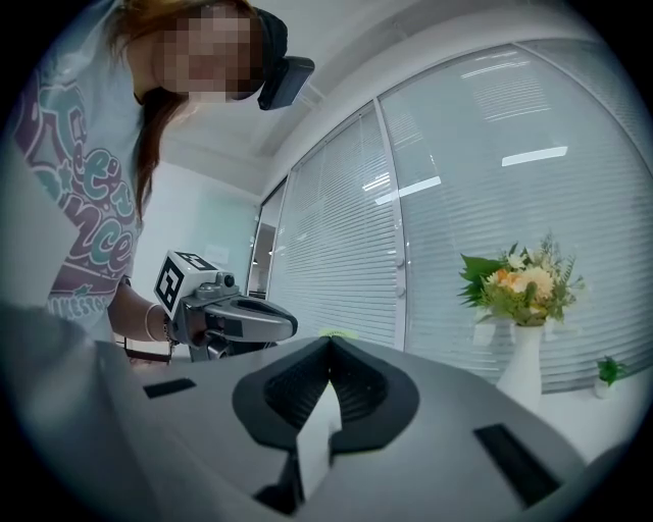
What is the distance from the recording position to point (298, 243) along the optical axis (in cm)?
105.9

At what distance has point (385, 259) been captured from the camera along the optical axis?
554mm

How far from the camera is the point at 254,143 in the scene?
2.066 m

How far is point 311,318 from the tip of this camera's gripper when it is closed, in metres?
0.740

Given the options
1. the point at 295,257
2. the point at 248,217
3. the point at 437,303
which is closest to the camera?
the point at 437,303

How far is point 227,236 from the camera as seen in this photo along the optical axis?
1866mm

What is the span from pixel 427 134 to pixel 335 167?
59.9 centimetres

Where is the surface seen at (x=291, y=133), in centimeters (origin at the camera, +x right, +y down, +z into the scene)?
(-60.4, -200.4, 192.2)

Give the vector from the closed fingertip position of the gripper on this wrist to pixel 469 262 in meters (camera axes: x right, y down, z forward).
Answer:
(0.280, -0.054, 0.136)

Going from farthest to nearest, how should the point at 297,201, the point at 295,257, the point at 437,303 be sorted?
the point at 297,201 → the point at 295,257 → the point at 437,303

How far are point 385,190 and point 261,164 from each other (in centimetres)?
257.9

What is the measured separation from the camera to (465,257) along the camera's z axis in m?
0.252

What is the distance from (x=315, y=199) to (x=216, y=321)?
101.9 cm

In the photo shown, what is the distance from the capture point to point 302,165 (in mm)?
1365

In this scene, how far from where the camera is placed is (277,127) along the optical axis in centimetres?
185.7

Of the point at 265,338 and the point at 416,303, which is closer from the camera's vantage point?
the point at 265,338

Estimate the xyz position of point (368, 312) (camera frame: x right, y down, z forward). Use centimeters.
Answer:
(14.4, 18.7, 56.0)

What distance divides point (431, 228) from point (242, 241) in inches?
86.42

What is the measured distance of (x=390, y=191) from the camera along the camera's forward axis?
0.585 metres

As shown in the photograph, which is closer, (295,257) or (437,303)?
(437,303)

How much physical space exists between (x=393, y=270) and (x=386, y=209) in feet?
0.835

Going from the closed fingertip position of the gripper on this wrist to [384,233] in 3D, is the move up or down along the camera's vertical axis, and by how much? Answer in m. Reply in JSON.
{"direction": "up", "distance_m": 0.167}

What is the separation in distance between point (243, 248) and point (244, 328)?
2.184 meters

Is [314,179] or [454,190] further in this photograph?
[314,179]

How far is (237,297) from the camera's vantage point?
0.193 metres

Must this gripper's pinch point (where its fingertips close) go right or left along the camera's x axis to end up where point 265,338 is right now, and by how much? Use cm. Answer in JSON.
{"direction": "left", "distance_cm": 5.0}

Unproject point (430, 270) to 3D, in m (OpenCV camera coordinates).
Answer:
(0.305, 0.023, 0.427)
